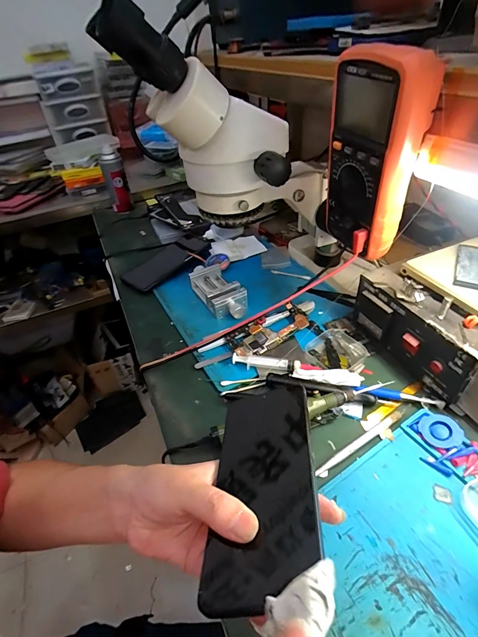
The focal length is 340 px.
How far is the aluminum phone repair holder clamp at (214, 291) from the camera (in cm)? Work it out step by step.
Opposite edges: (198, 266), (241, 318)
Real span ~ 10.8 cm
Span in pixels = sqrt((241 - 198)**2 + (318 - 266)**2) = 67 px
Depth = focal length * real span / span in pixels = 340 * 10.8 / 67 = 54.8 cm
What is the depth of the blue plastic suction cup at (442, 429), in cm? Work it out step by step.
Opposite edges: (417, 424), (466, 439)
Real span ~ 5.1 cm
Span in pixels = sqrt((466 - 417)**2 + (439 - 424)**2) = 51 px
Depth = focal length * real span / span in pixels = 340 * 5.1 / 51 = 34.0 cm
